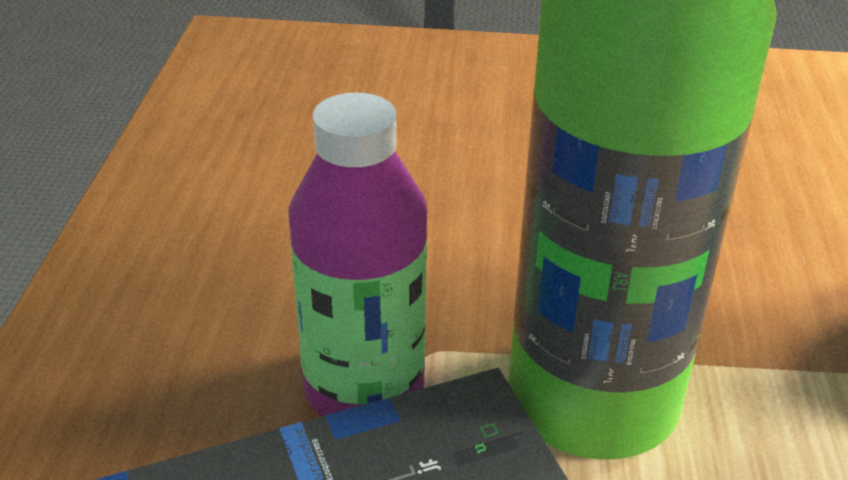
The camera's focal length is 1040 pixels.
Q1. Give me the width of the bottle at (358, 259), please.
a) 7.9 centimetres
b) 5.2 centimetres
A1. b

